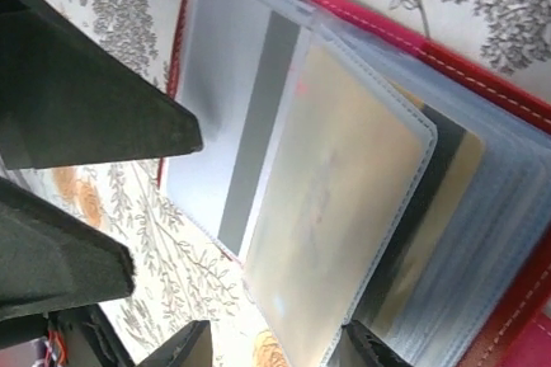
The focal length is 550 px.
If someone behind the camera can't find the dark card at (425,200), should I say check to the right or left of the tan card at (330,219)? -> right
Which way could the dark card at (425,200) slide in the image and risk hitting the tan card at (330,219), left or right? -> left
